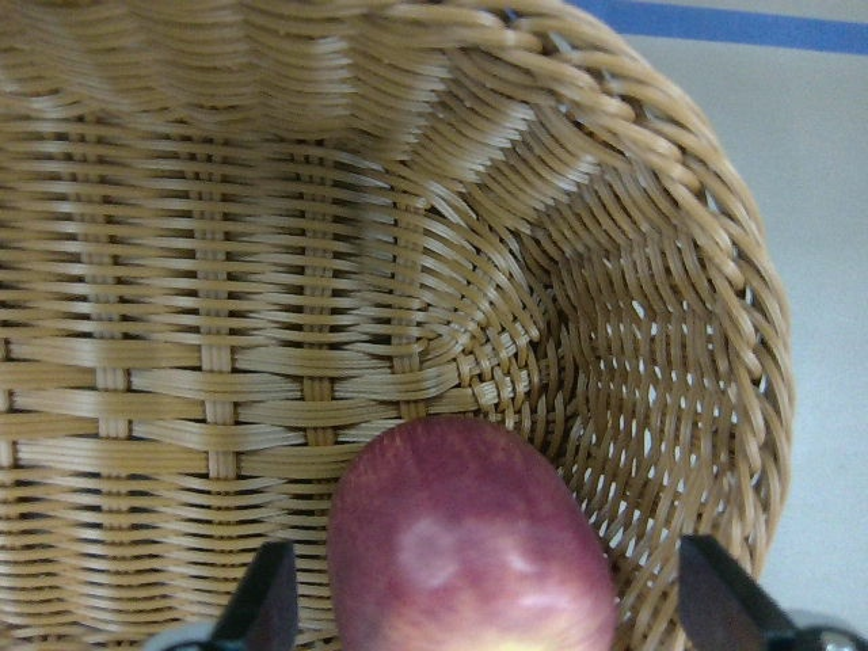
How much space is there between your fingertips and the basket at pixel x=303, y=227?
(A) 10.7 centimetres (B) 15.8 centimetres (C) 23.4 centimetres (D) 34.6 centimetres
(A)
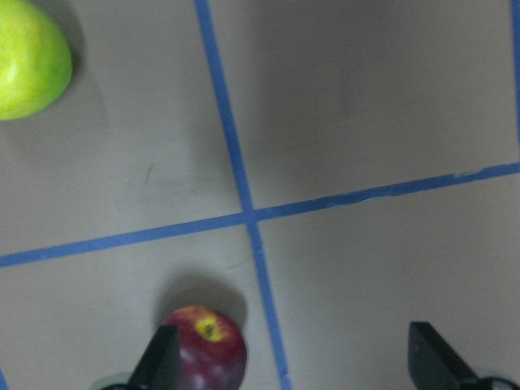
How much space is there between your fingertips and the green apple?
(A) 9.0 centimetres (B) 13.6 centimetres (C) 5.9 centimetres (D) 20.6 centimetres
(D)
